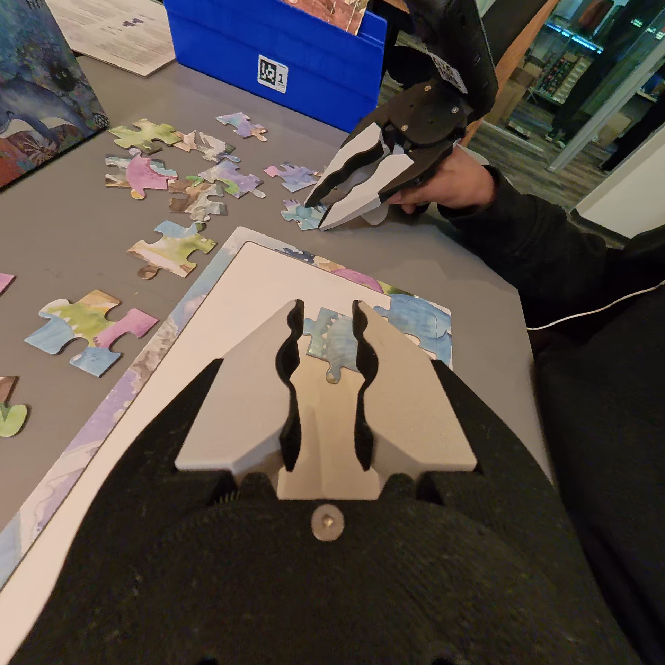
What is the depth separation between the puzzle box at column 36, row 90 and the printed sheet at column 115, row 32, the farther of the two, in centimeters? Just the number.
16.7
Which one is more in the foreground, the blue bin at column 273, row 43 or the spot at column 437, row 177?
spot at column 437, row 177
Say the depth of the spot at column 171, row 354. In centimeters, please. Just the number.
17.5
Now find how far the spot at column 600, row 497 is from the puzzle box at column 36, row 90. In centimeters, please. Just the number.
49.7
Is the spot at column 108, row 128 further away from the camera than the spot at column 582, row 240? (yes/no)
no
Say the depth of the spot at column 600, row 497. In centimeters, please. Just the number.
18.0
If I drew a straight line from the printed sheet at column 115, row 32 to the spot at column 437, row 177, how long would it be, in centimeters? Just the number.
48.6
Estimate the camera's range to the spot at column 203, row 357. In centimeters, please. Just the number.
18.0
